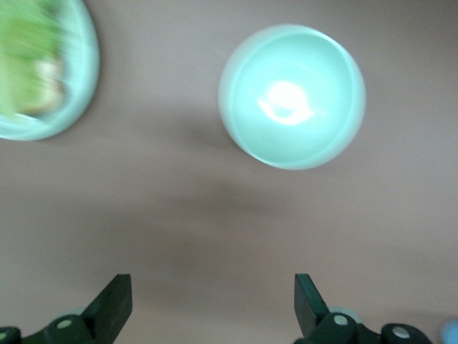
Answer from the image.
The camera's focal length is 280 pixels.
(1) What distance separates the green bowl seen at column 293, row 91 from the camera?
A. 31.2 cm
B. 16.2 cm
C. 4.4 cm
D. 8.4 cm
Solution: A
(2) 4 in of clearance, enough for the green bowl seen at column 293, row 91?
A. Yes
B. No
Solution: B
